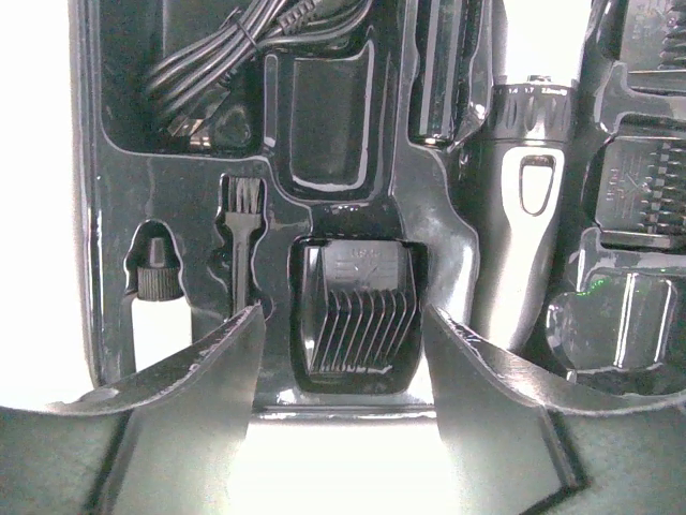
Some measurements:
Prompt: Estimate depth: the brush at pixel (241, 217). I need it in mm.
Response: roughly 150mm

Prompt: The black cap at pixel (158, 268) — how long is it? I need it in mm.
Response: roughly 23mm

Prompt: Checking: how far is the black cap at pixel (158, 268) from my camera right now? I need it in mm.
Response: roughly 150mm

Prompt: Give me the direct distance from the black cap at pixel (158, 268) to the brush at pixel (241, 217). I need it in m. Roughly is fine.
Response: roughly 0.04m

